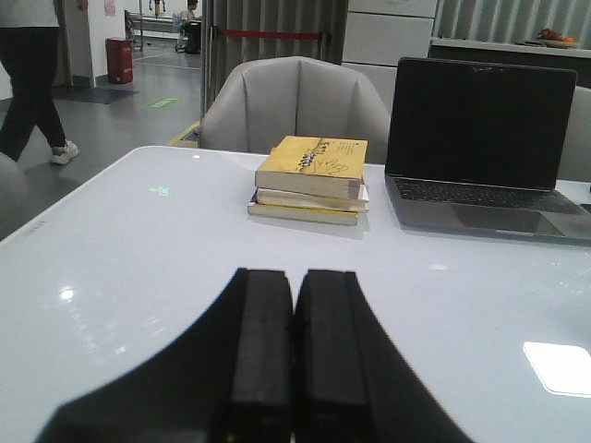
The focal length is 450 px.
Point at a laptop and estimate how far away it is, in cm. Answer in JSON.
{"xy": [478, 128], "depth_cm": 78.8}
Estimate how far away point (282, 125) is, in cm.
114.8
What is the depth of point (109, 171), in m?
0.754
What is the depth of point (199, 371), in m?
0.075
